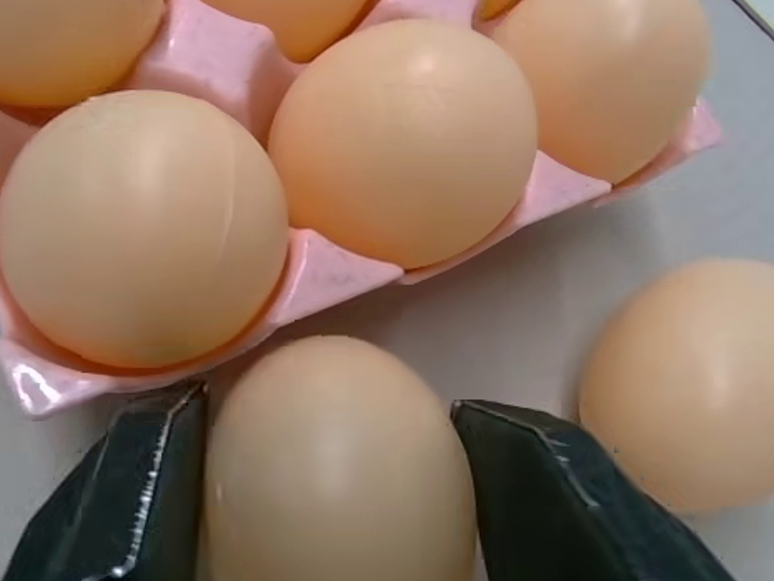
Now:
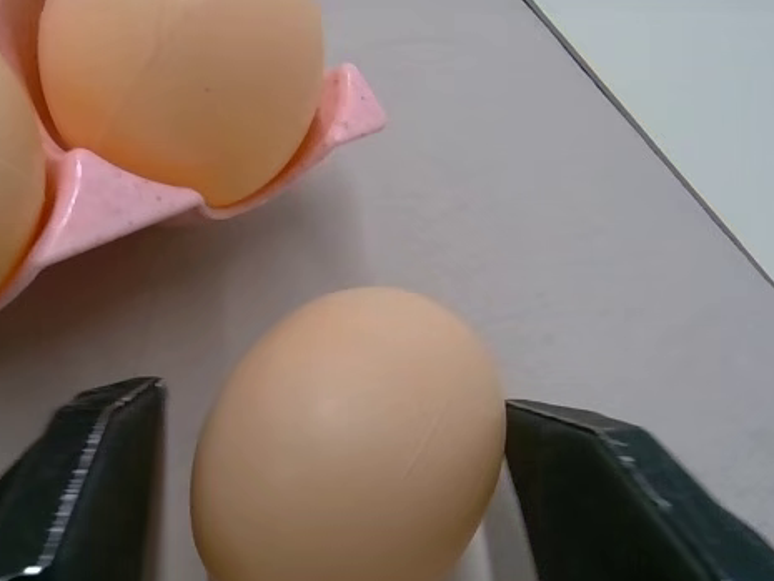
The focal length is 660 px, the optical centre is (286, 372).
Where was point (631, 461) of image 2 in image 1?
on the gripper
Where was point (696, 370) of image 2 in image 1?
out of view
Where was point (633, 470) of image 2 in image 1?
on the gripper
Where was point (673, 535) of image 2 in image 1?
on the gripper
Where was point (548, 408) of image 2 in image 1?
on the gripper
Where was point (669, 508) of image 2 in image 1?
on the gripper
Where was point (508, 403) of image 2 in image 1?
on the gripper
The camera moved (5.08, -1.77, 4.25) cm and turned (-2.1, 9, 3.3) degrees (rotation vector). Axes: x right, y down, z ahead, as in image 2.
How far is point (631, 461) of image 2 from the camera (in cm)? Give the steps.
In image 1: it moves with the camera, so can't triangulate
Depth by eye ≈ 6.9 cm
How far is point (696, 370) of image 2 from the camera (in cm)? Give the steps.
In image 1: out of view, so can't triangulate
Depth by eye ≈ 14.1 cm
